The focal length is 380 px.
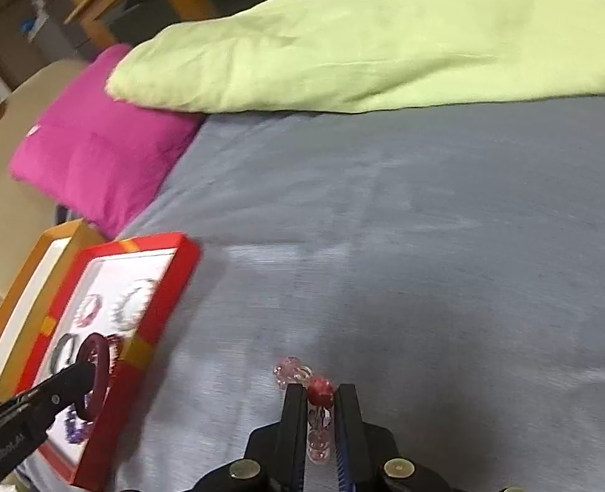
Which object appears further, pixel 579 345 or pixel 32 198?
pixel 32 198

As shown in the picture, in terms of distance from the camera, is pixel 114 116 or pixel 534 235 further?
pixel 114 116

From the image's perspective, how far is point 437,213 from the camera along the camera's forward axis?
28.4 centimetres

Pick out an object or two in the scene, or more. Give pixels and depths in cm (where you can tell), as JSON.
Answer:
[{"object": "clear pink bead bracelet", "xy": [318, 416]}, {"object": "red box", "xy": [166, 314], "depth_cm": 34.1}, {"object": "band", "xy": [100, 378]}]

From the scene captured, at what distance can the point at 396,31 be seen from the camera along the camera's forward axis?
380 millimetres

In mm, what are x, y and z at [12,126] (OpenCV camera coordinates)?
(-737, -332, 739)

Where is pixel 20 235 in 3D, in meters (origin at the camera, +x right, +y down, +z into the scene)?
(-0.568, -0.042, 0.621)

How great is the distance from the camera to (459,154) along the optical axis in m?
0.319

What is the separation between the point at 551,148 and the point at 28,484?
741mm

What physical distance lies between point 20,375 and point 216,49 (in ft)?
1.711

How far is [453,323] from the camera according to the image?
218mm

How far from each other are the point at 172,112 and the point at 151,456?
1.677 feet

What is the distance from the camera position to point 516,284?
213 mm

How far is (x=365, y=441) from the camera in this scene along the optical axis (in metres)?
0.080

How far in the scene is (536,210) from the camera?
0.241m

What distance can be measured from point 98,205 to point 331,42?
40.9cm

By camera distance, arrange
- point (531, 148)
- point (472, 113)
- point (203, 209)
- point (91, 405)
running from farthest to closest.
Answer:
point (203, 209) → point (472, 113) → point (531, 148) → point (91, 405)

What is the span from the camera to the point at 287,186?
0.402 meters
